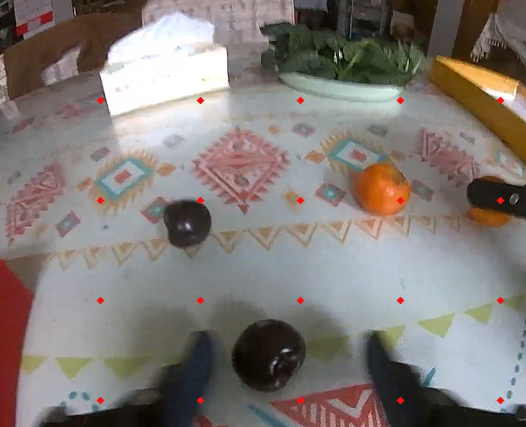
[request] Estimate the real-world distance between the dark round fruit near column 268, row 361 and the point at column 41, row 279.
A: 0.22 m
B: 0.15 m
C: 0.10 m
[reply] B
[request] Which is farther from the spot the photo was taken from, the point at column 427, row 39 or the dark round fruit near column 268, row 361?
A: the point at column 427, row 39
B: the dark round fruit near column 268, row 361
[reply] A
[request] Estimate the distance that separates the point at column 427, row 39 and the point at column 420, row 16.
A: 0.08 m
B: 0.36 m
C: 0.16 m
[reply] B
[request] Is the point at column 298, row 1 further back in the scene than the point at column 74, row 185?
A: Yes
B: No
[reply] A
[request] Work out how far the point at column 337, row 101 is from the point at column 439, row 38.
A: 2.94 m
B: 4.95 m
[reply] A
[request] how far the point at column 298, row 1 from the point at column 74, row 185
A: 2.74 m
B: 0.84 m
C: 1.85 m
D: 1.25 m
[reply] A
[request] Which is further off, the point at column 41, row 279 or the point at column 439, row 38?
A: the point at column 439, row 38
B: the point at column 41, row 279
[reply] A
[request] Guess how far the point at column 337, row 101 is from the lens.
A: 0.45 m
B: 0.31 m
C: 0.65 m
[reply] B
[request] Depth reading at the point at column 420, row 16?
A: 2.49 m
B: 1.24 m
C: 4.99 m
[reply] A
